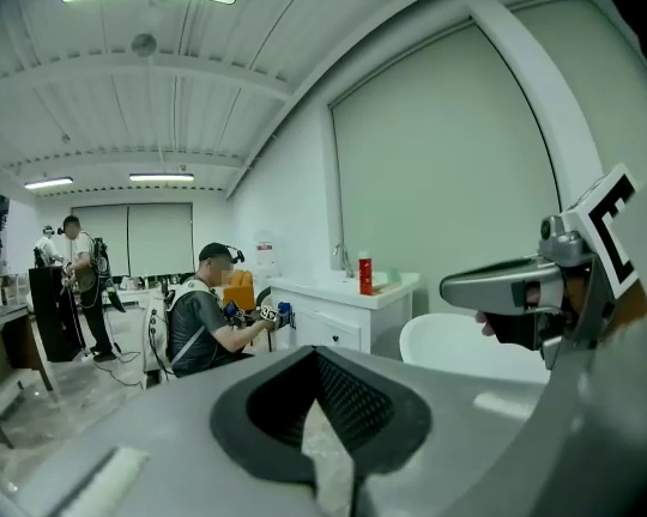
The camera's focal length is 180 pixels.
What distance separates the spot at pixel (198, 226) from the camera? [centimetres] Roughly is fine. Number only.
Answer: 350
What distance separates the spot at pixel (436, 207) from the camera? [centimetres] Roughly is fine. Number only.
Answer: 99
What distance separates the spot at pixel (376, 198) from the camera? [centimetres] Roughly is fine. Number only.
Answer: 131
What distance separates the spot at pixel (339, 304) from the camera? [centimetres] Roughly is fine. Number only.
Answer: 84
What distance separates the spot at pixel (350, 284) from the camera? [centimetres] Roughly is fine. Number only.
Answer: 106
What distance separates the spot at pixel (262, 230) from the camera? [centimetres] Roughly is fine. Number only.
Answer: 221
